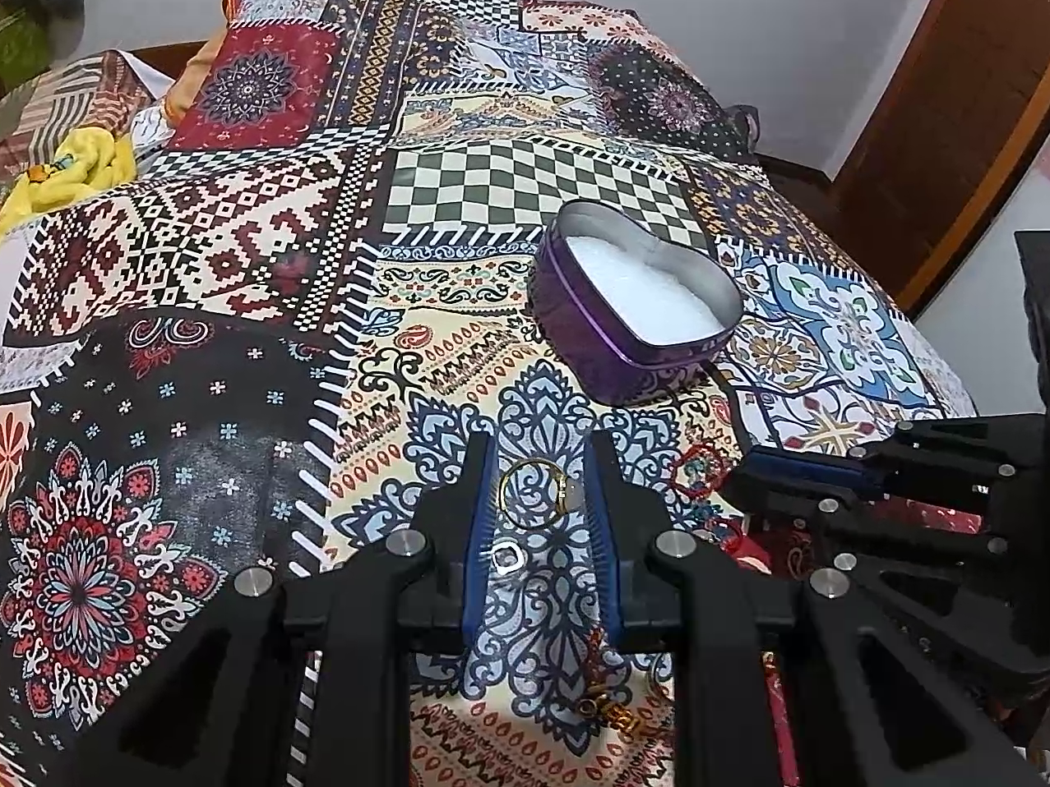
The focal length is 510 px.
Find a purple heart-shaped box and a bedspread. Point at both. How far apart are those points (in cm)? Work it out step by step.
Purple heart-shaped box: at (649, 338), depth ≈ 19.4 cm
Bedspread: at (224, 364), depth ≈ 15.9 cm
Difference in the image plane ≈ 15.9 cm
Depth difference = 19.4 - 15.9 = 3.5 cm
Straight-line distance = sqrt(difference in the image plane^2 + depth difference^2) = sqrt(15.9^2 + 3.5^2) = 16.3 cm
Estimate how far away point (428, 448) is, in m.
0.172
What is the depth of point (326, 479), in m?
0.146
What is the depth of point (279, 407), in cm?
15.5
